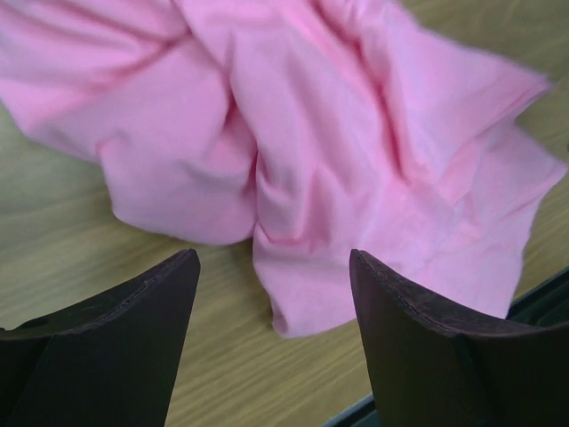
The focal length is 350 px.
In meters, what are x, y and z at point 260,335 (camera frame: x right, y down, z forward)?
(-0.018, 0.080, 0.237)

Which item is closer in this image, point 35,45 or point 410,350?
point 410,350

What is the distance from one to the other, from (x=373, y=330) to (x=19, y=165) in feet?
0.571

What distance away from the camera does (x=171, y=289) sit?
4.68 inches

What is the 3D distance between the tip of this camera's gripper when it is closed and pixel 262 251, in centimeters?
4.6

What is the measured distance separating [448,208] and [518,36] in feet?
0.484

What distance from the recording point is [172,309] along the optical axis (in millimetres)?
121

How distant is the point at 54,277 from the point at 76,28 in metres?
0.121

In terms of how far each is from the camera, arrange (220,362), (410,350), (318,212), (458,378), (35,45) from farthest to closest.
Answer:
(220,362) > (318,212) > (35,45) > (410,350) > (458,378)

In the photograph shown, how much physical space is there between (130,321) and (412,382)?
7.1 cm

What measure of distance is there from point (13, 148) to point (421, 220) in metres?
0.235

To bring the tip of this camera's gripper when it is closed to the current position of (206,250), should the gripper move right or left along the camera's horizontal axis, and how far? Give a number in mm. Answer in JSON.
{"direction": "left", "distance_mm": 42}

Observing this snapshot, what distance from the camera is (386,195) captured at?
0.218m

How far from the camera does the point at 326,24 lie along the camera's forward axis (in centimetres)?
18.4

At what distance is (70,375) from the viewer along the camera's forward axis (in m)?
0.064

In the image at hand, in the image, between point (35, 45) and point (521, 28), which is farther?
point (521, 28)

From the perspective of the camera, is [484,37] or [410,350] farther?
[484,37]

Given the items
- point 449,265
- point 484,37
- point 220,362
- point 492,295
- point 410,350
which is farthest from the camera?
point 492,295

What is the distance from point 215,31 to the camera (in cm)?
15.2

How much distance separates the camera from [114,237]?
0.186 m

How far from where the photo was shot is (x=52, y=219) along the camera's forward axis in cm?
17.3

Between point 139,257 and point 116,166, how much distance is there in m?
0.065

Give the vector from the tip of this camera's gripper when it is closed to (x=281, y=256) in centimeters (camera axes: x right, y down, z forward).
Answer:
(0.3, 0.5, 4.8)

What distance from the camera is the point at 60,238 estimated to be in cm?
17.6

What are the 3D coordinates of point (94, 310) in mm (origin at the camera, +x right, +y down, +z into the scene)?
(-47, 22, 84)

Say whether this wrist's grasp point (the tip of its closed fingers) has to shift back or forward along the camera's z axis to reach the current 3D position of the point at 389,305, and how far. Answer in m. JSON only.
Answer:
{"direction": "back", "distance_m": 0.053}

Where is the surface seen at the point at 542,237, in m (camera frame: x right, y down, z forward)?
(0.251, 0.019, 0.337)
